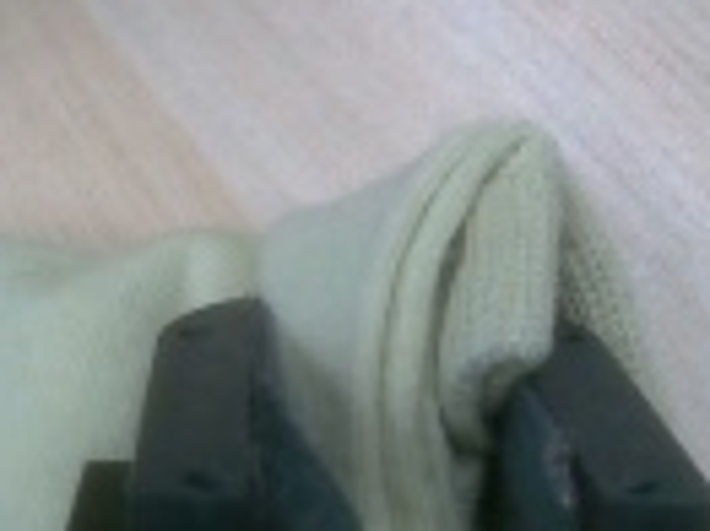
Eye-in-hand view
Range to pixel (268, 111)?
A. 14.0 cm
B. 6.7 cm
A. 14.0 cm
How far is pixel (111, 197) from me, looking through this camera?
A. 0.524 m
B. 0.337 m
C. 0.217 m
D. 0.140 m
D. 0.140 m
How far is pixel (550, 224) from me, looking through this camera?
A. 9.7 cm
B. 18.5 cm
A. 9.7 cm
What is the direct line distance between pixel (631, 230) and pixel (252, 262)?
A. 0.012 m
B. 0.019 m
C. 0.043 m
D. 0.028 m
C. 0.043 m
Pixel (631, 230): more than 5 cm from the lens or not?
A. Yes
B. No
A. Yes
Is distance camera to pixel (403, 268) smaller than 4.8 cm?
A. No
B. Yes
A. No
